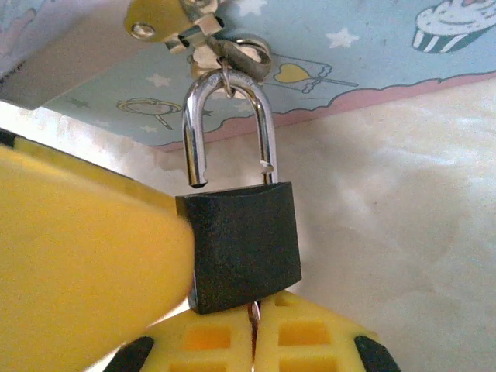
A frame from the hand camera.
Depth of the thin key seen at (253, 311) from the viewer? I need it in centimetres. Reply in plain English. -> Around 7.6 centimeters.
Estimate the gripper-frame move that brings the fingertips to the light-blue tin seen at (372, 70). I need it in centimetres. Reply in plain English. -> You'd move 3.3 centimeters right, 6.6 centimeters up and 2.0 centimeters forward.
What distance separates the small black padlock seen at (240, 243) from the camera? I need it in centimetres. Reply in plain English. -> I'd say 7.3 centimeters.
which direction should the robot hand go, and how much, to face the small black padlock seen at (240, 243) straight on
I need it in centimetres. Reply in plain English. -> That's 0.2 centimeters left and 2.9 centimeters up.
